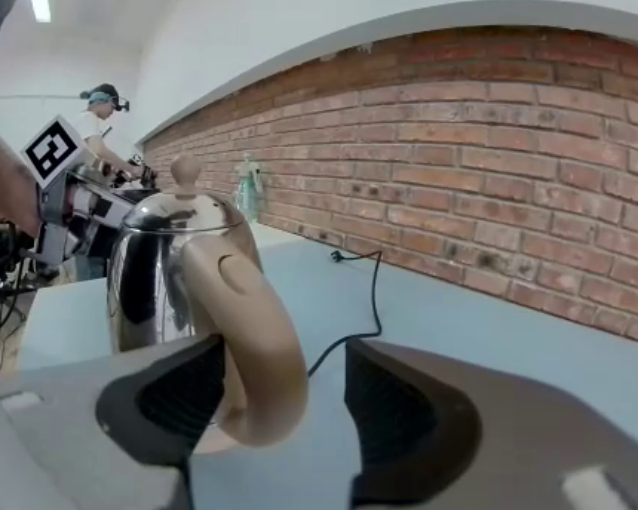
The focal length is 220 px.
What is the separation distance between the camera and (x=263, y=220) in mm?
966

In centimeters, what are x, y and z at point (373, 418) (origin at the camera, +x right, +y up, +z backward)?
(2.5, -7.1, -8.8)

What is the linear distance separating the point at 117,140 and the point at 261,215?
113.12 inches

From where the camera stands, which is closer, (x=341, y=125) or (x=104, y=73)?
(x=341, y=125)

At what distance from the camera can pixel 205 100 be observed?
955 millimetres

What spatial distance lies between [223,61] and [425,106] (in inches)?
35.88

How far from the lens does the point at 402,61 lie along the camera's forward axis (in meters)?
0.49

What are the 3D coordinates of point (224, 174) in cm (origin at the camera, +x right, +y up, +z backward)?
(-50.7, 44.3, -110.6)

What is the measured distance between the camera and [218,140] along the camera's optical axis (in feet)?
3.58

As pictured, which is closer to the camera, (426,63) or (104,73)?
(426,63)

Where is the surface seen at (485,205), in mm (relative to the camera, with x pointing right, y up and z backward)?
(396, 108, -475)

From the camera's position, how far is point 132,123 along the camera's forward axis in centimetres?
206.8

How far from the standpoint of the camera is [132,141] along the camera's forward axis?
2147 millimetres

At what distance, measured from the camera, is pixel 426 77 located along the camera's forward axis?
476 millimetres

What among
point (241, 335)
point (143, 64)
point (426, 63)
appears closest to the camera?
point (241, 335)

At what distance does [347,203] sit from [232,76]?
2.457 feet

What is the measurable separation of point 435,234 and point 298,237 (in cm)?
46.0

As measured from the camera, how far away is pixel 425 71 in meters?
0.47

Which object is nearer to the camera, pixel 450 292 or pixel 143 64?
pixel 450 292

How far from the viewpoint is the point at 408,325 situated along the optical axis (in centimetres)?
38.6

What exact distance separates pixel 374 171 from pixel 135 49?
12.489ft

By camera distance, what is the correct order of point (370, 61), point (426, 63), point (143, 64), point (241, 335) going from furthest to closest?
point (143, 64) > point (370, 61) > point (426, 63) > point (241, 335)

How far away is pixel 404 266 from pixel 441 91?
47.3 centimetres
